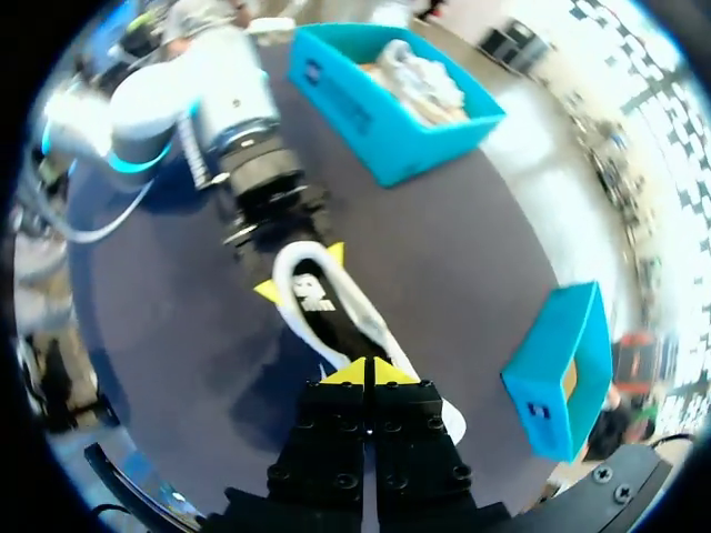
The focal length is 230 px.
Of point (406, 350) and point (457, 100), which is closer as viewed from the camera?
point (406, 350)

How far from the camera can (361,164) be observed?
0.37 m

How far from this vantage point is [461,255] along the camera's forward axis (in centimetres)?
39.4

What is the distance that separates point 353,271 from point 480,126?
329mm

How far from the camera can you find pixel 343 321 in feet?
0.90

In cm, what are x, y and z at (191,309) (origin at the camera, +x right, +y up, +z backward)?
(-24.6, -5.0, -24.8)

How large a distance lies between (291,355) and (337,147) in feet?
1.12

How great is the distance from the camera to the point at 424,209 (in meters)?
0.39

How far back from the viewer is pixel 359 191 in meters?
0.36

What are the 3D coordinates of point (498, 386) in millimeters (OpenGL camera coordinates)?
(251, -225, -372)

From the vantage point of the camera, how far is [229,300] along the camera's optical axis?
0.27m

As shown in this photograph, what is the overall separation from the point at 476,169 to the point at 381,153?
0.885ft

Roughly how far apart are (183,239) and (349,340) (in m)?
0.28

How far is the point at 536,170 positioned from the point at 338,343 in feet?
9.65

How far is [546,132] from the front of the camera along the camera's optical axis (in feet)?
8.41

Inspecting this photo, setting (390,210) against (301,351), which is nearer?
(301,351)

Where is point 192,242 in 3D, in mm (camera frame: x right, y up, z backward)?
(-257, 44, -263)

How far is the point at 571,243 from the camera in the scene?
202.1cm

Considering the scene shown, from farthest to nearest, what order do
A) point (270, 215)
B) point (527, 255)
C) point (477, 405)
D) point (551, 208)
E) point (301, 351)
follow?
1. point (551, 208)
2. point (527, 255)
3. point (477, 405)
4. point (301, 351)
5. point (270, 215)

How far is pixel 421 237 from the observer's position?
375 mm

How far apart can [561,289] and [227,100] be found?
2.375 feet

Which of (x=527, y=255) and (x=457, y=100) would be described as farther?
(x=527, y=255)

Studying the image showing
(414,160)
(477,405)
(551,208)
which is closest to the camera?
(414,160)
